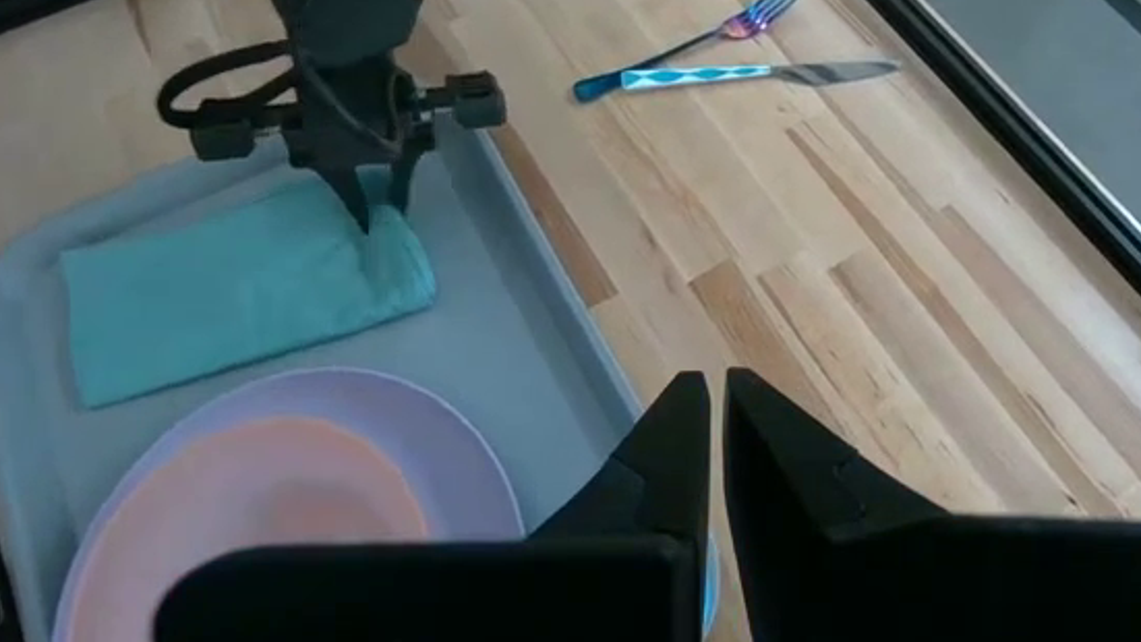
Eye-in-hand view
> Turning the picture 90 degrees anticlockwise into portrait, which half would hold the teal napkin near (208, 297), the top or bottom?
bottom
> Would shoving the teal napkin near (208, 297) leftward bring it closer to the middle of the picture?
no
